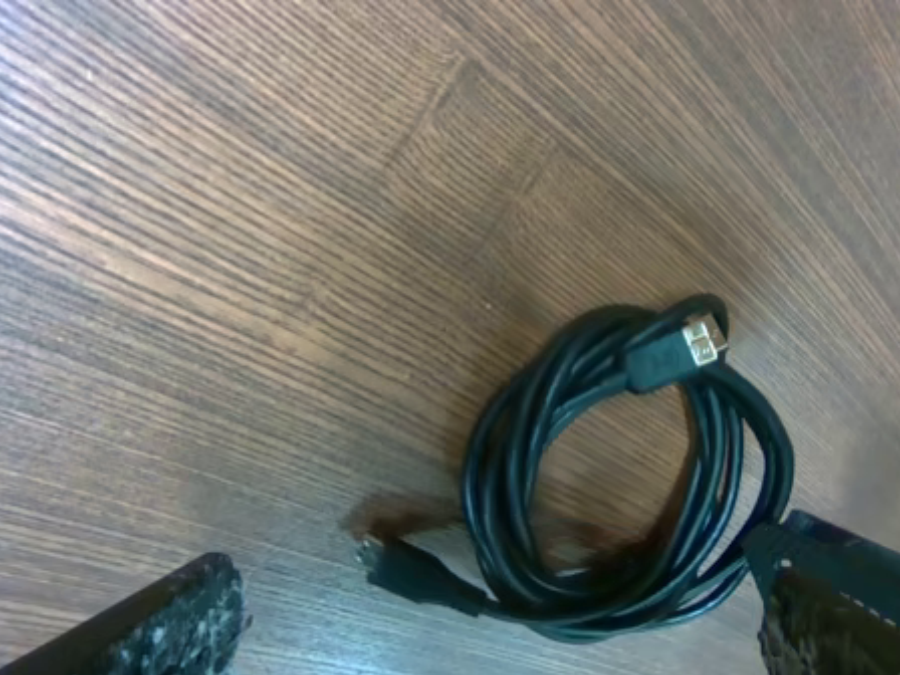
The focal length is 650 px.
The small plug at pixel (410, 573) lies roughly 4.8 in from the fingertips.
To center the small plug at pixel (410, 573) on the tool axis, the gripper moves 1.3 in to the left and 3.2 in down.
